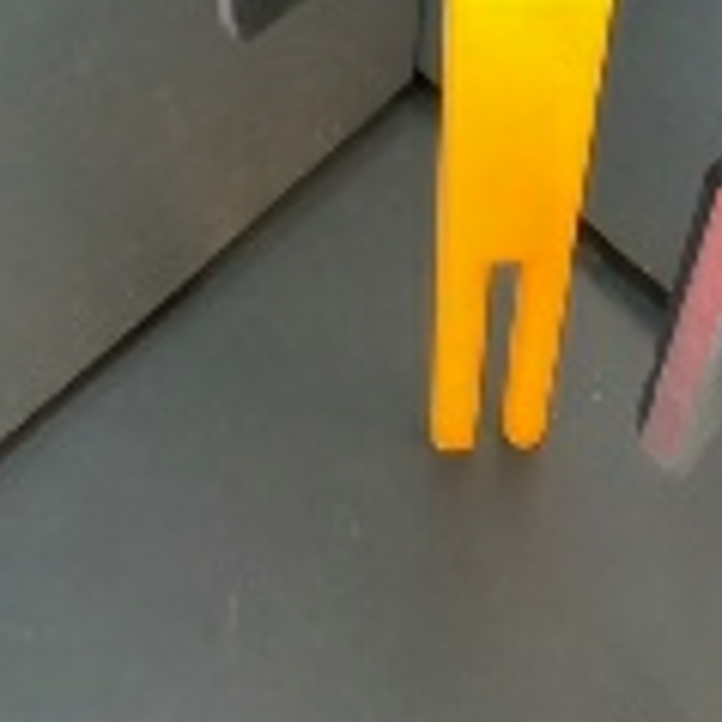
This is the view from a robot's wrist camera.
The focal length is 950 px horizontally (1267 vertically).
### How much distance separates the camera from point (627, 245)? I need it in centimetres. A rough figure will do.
36

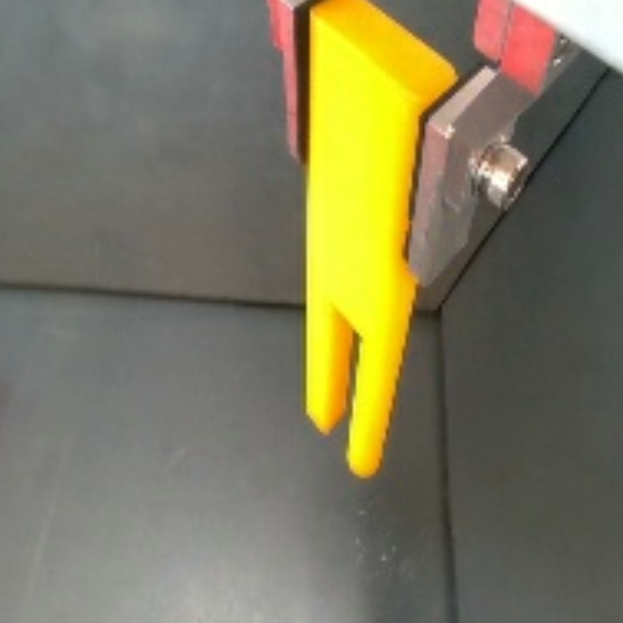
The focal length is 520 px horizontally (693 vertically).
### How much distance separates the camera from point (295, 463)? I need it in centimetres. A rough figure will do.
34

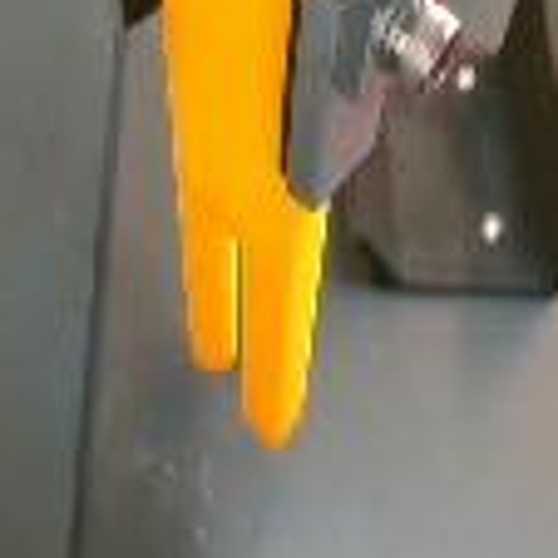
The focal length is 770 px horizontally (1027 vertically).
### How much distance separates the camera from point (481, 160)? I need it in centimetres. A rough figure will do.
41

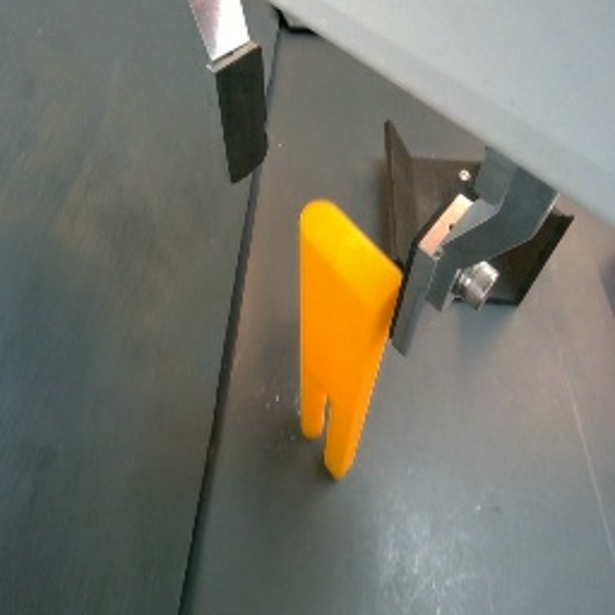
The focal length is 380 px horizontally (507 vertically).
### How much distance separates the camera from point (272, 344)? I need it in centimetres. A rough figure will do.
28

